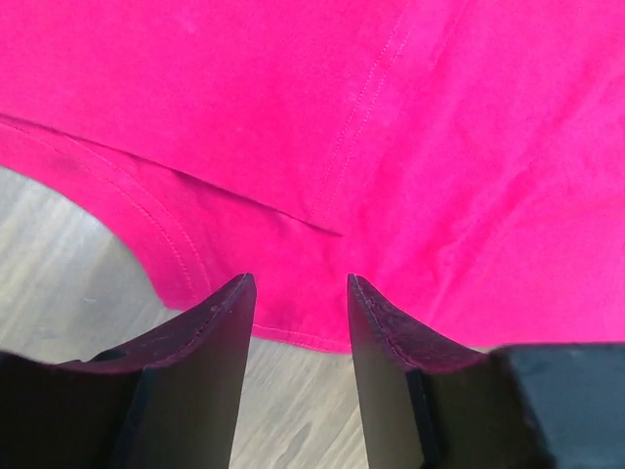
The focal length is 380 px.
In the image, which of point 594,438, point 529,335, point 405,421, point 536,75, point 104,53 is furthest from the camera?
point 529,335

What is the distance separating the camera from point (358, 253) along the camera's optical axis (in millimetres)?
216

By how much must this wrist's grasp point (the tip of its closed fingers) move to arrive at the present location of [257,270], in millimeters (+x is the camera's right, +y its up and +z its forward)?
(-25, 0, 53)

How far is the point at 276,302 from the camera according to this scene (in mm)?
209

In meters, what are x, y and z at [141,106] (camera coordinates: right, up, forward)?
(-0.077, 0.059, 0.167)

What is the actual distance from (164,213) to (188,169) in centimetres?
2.4

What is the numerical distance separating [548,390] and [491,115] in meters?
0.218

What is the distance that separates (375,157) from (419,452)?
164 millimetres

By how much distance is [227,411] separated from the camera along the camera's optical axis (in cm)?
10.6

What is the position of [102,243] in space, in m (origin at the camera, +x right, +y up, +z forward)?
(-0.103, -0.002, 0.183)

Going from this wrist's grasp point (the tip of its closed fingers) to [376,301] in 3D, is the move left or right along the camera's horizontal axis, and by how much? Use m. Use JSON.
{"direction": "right", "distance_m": 0.024}

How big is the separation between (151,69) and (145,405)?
15.3 centimetres

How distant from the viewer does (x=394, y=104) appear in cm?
20.0

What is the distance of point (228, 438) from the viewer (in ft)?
0.353

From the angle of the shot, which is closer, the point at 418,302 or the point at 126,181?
the point at 126,181

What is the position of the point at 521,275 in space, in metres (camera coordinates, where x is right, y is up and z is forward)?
(0.138, -0.023, 0.253)

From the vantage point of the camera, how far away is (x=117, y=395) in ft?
0.160

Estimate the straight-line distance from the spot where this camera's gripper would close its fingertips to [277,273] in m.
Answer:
0.058

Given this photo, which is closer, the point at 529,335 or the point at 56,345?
the point at 56,345

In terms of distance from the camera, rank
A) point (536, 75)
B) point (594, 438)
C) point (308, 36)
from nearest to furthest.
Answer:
1. point (594, 438)
2. point (308, 36)
3. point (536, 75)

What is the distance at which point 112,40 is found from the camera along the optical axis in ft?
0.515

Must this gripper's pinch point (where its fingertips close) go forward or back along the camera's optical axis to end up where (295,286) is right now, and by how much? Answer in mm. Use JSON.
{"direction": "forward", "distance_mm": 61}

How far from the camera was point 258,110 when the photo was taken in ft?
0.599

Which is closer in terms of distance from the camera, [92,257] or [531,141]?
[92,257]

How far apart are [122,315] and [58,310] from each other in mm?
29

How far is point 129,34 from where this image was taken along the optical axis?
0.158 meters

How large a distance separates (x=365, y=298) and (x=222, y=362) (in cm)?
4.4
